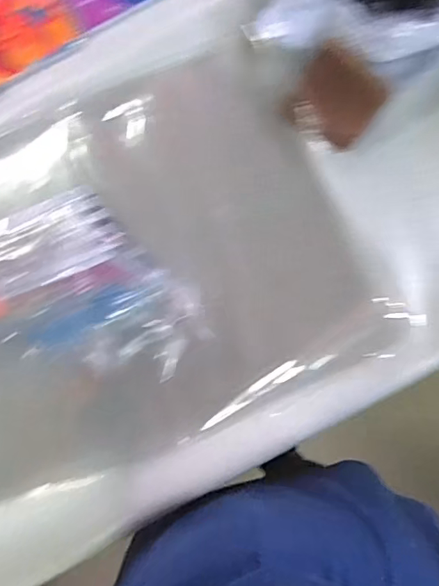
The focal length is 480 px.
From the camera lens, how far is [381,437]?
1.42m

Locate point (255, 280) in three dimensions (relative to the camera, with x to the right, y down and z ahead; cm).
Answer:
(3.9, -1.4, 53.2)

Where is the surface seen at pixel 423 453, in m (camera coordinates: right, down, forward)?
(0.573, 0.450, 1.412)

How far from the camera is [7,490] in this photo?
497 mm

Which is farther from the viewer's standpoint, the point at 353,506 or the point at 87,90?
the point at 87,90

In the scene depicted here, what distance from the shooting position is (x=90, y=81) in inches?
21.32

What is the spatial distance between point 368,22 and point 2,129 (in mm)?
425

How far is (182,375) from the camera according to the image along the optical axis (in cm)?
51.1

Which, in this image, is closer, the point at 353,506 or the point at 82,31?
the point at 353,506

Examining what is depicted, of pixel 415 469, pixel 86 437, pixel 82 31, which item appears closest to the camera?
pixel 86 437

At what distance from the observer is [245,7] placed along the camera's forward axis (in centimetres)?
51.3

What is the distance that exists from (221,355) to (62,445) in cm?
19.2

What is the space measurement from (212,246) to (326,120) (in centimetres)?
18.1

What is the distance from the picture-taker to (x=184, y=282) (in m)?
0.53

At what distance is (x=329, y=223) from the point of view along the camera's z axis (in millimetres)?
518

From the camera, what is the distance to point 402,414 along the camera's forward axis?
142.3 cm

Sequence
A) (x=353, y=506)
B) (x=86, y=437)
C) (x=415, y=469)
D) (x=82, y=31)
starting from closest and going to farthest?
(x=353, y=506), (x=86, y=437), (x=82, y=31), (x=415, y=469)

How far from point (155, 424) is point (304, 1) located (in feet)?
1.54

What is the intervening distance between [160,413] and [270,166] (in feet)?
0.96

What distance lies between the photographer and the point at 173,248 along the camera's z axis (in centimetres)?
53.8

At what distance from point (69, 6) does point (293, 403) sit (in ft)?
1.74

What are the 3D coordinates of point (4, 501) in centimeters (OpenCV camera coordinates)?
(-22.6, 21.7, 49.8)
